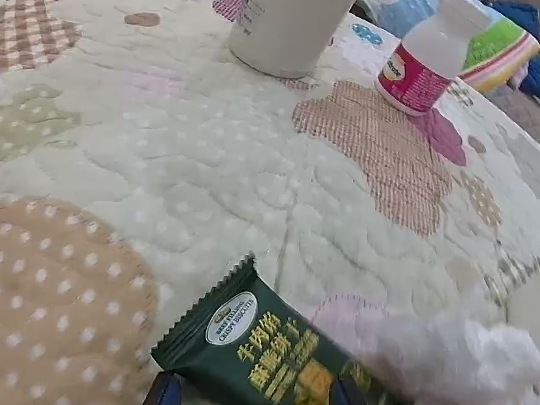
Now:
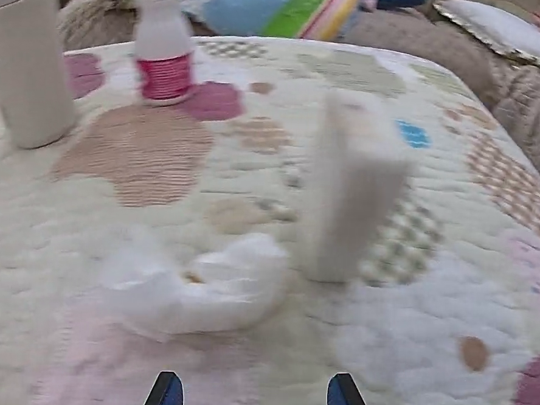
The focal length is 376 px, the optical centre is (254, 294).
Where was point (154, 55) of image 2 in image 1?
[426, 62]
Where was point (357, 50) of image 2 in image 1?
[533, 143]
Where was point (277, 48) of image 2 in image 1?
[480, 105]
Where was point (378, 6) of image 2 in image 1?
[520, 87]
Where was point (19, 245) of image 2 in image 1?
[248, 190]
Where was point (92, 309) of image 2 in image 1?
[344, 326]
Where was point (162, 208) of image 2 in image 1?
[413, 236]
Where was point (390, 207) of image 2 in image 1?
out of view
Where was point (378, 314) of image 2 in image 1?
out of view
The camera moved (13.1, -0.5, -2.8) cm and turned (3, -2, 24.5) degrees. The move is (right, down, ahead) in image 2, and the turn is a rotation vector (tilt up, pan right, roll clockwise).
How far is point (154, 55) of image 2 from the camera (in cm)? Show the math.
In image 1: (426, 62)
Lens distortion: too large to triangulate
Depth ≈ 24.1 cm
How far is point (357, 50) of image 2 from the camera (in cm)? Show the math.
In image 1: (533, 143)
Lens distortion: too large to triangulate
Depth ≈ 38.6 cm
